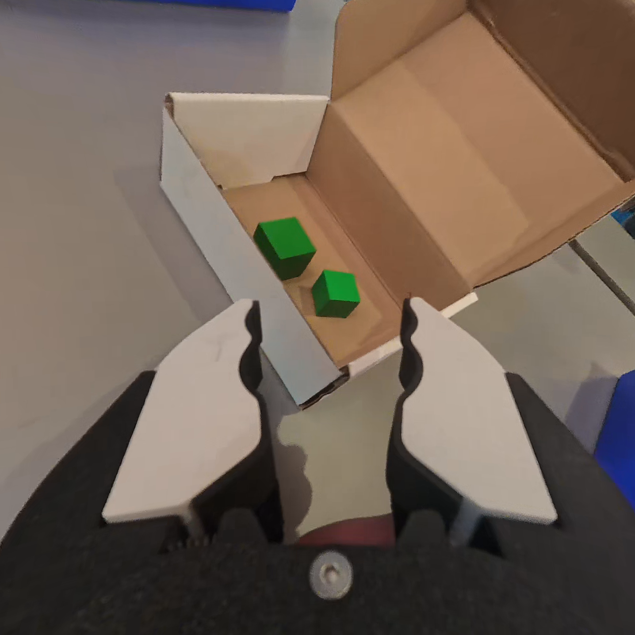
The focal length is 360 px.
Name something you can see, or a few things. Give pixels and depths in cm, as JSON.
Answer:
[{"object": "grey counter", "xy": [25, 179], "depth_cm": 18.4}, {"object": "open white mailer box", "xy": [204, 197], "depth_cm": 17.5}]

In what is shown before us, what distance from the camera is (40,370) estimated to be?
0.148 metres

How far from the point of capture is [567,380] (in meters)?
0.280

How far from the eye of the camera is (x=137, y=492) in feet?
0.210

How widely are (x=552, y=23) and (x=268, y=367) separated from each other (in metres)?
0.227

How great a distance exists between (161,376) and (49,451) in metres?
0.085

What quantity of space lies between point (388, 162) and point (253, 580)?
21.3cm

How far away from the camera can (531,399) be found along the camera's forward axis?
3.14 inches

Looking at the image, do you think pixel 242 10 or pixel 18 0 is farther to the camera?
pixel 242 10

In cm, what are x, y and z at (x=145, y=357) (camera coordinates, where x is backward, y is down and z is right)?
(-16.6, 1.8, -7.8)

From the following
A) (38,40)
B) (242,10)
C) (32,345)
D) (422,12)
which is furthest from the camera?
(242,10)

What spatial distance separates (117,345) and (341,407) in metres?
0.112

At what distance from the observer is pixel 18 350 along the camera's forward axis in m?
0.149

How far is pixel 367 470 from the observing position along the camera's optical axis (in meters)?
0.181

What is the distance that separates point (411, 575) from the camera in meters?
0.047

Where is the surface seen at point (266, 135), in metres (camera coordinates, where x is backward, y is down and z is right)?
(-0.215, -0.107, -0.029)

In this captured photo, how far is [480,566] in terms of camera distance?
48 millimetres
